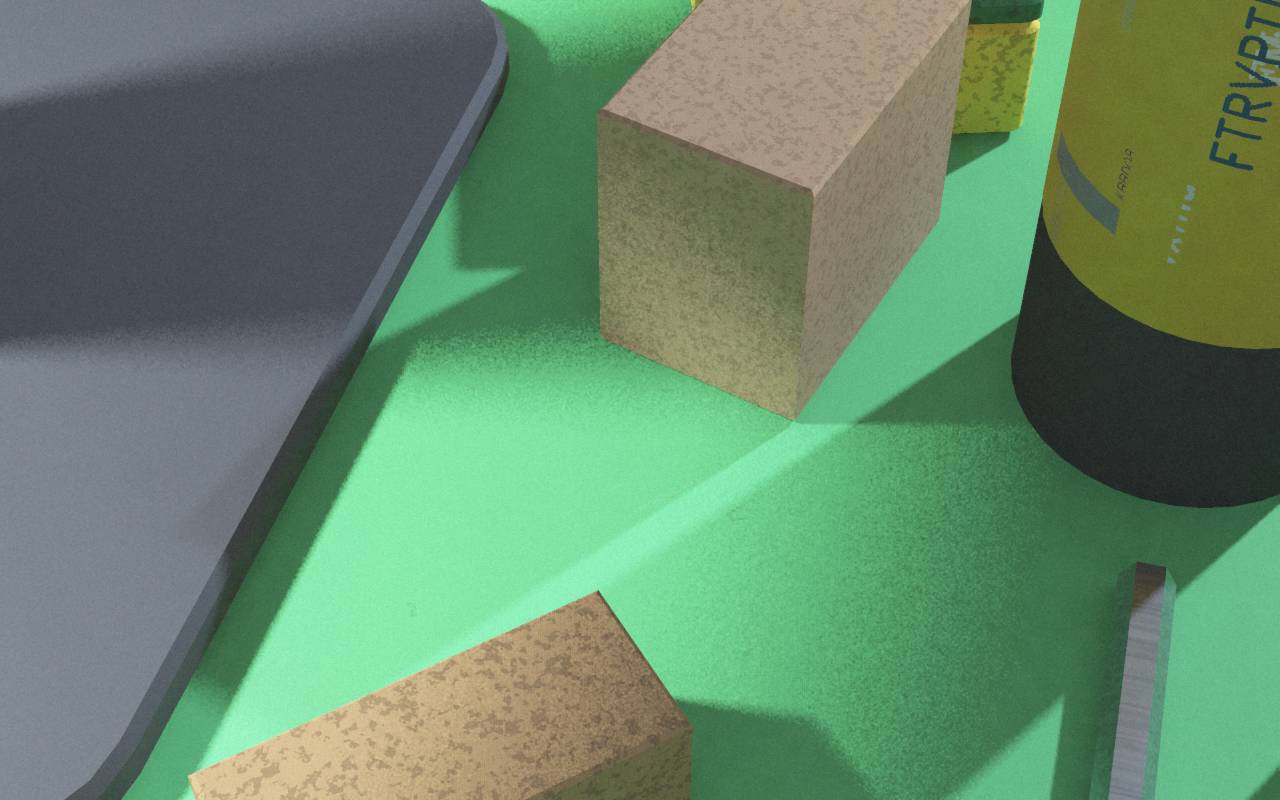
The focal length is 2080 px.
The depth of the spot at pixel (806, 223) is 335mm.
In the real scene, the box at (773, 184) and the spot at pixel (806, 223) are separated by 8mm, point to point.
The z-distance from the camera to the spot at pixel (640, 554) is 351mm.
